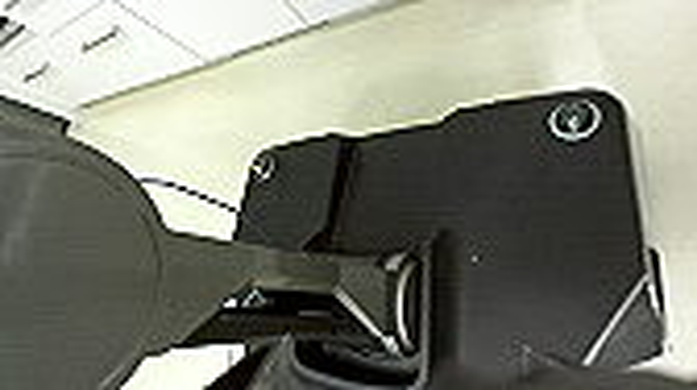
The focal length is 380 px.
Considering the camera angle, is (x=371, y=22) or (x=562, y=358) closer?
(x=562, y=358)

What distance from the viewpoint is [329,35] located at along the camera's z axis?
1157 millimetres

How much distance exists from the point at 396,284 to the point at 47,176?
0.346 m

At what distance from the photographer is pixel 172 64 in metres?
1.406

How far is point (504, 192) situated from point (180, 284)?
0.402m

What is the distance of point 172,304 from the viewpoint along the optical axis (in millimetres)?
214

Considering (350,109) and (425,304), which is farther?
(350,109)

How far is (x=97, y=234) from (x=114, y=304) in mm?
36

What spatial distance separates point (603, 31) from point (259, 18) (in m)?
0.849

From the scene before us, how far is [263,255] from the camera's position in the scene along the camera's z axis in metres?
0.284

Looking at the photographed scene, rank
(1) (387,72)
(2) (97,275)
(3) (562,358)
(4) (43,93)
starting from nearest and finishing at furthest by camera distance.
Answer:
(2) (97,275) < (3) (562,358) < (1) (387,72) < (4) (43,93)

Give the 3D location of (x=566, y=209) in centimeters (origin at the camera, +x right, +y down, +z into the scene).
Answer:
(25.9, 1.8, 44.4)

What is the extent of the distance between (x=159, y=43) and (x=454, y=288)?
50.60 inches

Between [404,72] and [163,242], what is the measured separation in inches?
34.17

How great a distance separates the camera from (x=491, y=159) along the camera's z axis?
19.80 inches

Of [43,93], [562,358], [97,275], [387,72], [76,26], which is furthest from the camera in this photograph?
[43,93]

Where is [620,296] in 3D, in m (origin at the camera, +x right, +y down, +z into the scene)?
(0.283, 0.106, 0.388)

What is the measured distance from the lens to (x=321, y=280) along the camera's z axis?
1.136ft

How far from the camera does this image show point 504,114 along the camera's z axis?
0.515m

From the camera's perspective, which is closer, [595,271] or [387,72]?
[595,271]

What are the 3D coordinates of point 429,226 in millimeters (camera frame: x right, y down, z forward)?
(118, 46, 542)

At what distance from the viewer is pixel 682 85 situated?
65.7 cm

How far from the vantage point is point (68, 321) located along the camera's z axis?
0.169 m
